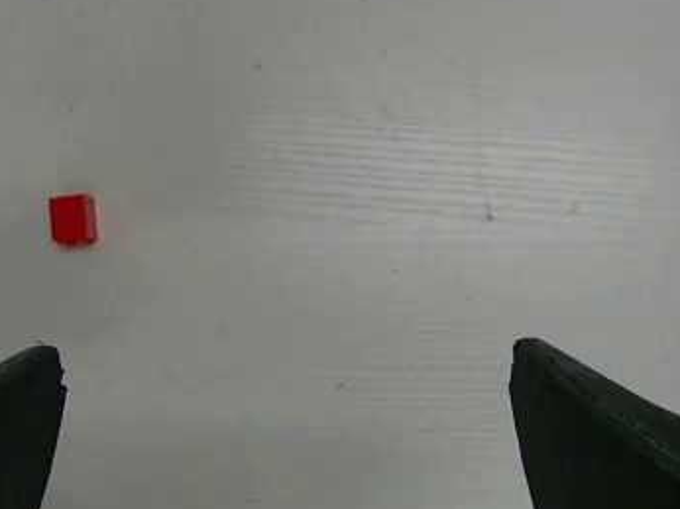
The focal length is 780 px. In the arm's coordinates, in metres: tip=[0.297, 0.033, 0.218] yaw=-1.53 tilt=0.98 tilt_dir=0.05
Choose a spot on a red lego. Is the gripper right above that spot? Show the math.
Red lego: pixel (75, 219)
Going straight down, the gripper lands at: (314, 351)
Gap right in the picture ≈ -0.103 m
Gap up in the picture ≈ 0.058 m
Picture right, in the arm's axes = (cos(yaw), sin(yaw)) = (cos(-1.53), sin(-1.53)) = (0.041, -0.999)
Picture up, in the arm's axes = (-sin(yaw), cos(yaw)) = (0.999, 0.041)
Move = gap right × picture right + gap up × picture up = -0.103 × (0.041, -0.999) + 0.058 × (0.999, 0.041) = (0.054, 0.105) m
Goal = tip + move = (0.297, 0.033) + (0.054, 0.105) = (0.351, 0.138) m
Distance to move = √(0.054² + 0.105²) = 0.118 m
Lined up (within 0.02 m)? 0.118 ≥ 0.02, so no
